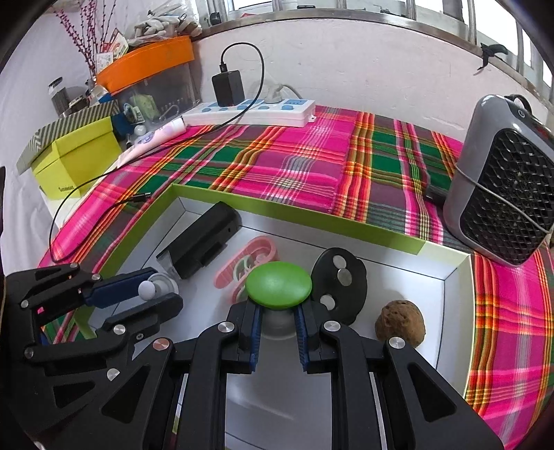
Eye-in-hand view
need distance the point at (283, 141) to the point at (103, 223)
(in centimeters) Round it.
27 cm
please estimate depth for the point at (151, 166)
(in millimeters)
278 mm
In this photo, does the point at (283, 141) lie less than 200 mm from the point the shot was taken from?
no
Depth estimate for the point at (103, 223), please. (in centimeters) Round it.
21 cm
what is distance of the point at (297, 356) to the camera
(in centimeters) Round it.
11 cm
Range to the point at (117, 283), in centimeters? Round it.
11 cm
